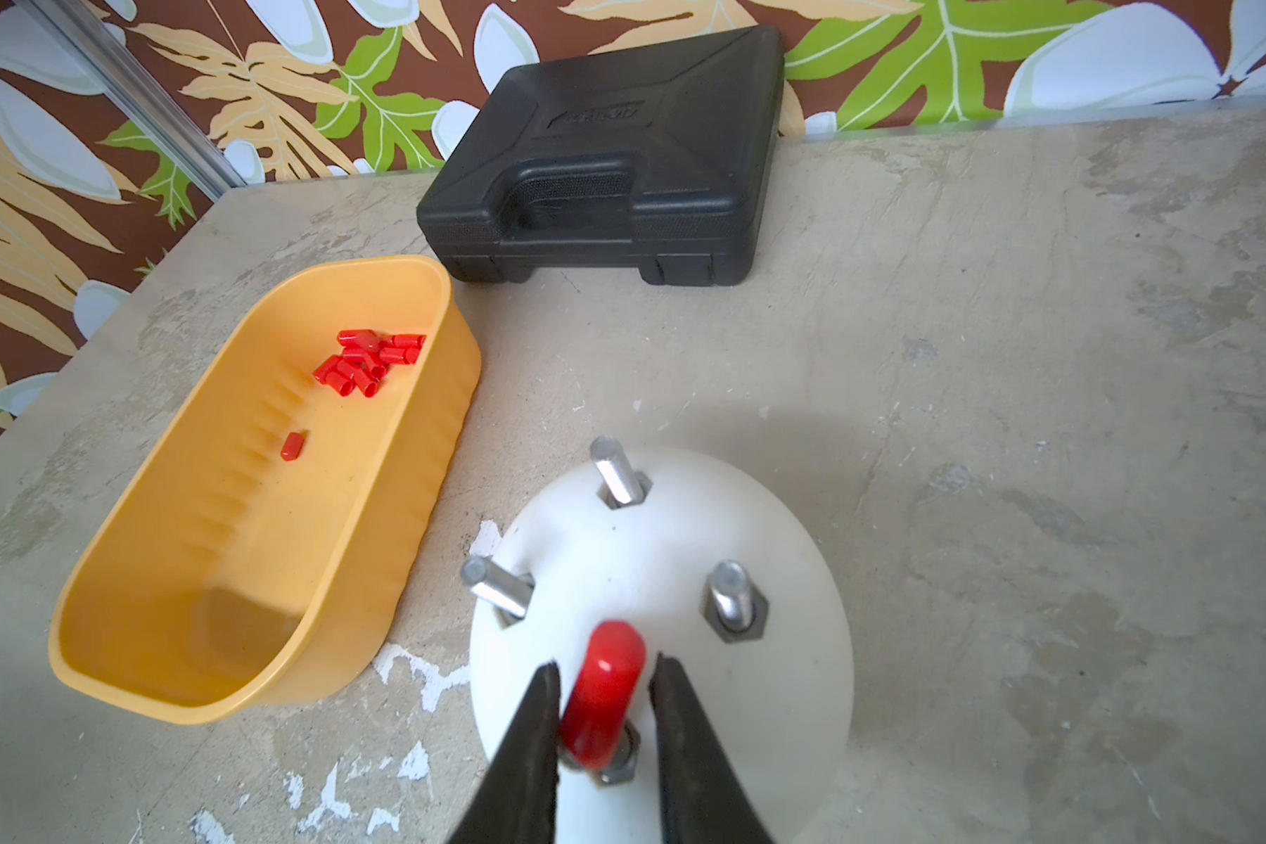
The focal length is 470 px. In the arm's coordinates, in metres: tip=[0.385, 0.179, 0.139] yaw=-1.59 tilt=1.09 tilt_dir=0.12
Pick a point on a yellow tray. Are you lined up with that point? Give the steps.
Yellow tray: pixel (230, 596)
Where the gripper would land if it went straight down: (608, 691)
Error right in the image ≈ -0.268 m
Error up in the image ≈ 0.066 m
Image right, in the arm's axes = (cos(yaw), sin(yaw)) = (cos(-1.59), sin(-1.59)) = (-0.019, -1.000)
Image up, in the arm's axes = (-sin(yaw), cos(yaw)) = (1.000, -0.019)
Move = error right · image right + error up · image up = -0.268 · (-0.019, -1.000) + 0.066 · (1.000, -0.019) = (0.071, 0.267) m
Target = tip + move = (0.385, 0.179) + (0.071, 0.267) = (0.456, 0.446) m
Distance to move = √(0.071² + 0.267²) = 0.276 m
Lined up (within 0.02 m)? 0.276 ≥ 0.02, so no
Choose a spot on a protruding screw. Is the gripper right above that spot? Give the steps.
Protruding screw: pixel (605, 452)
Where the gripper would land if it went straight down: (608, 691)
Error right in the image ≈ 0.001 m
Error up in the image ≈ 0.047 m
Image right, in the arm's axes = (cos(yaw), sin(yaw)) = (cos(-1.59), sin(-1.59)) = (-0.019, -1.000)
Image up, in the arm's axes = (-sin(yaw), cos(yaw)) = (1.000, -0.019)
Move = error right · image right + error up · image up = 0.001 · (-0.019, -1.000) + 0.047 · (1.000, -0.019) = (0.047, -0.002) m
Target = tip + move = (0.385, 0.179) + (0.047, -0.002) = (0.432, 0.177) m
Distance to move = √(0.047² + (-0.002)²) = 0.047 m
Lined up (within 0.02 m)? 0.047 ≥ 0.02, so no
